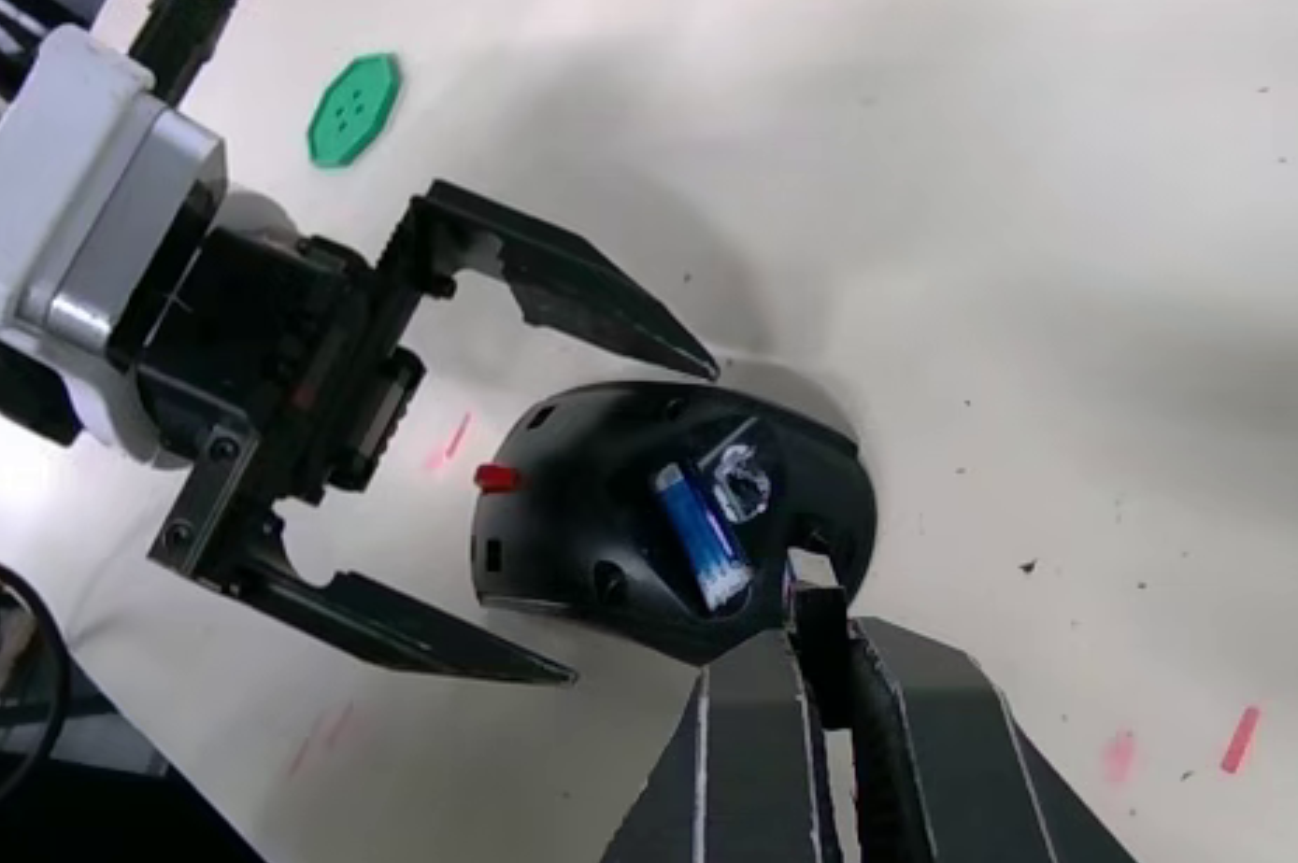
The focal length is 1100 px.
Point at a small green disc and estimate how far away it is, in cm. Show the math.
Pixel: (360, 99)
Opposite edges: (326, 166), (383, 53)
Size in the image = sqrt((383 - 326)^2 + (166 - 53)^2) = 127 px
Actual size: about 4.7 cm
Depth = focal length * actual size / size in the image = 1100 * 4.7 / 127 = 40.7 cm
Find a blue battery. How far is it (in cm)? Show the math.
Pixel: (721, 572)
Opposite edges: (668, 465), (733, 595)
Size in the image = sqrt((733 - 668)^2 + (595 - 465)^2) = 145 px
Actual size: about 3.1 cm
Depth = focal length * actual size / size in the image = 1100 * 3.1 / 145 = 23.5 cm
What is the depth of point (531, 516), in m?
0.247
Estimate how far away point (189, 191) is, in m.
0.176
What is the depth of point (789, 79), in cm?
28.3
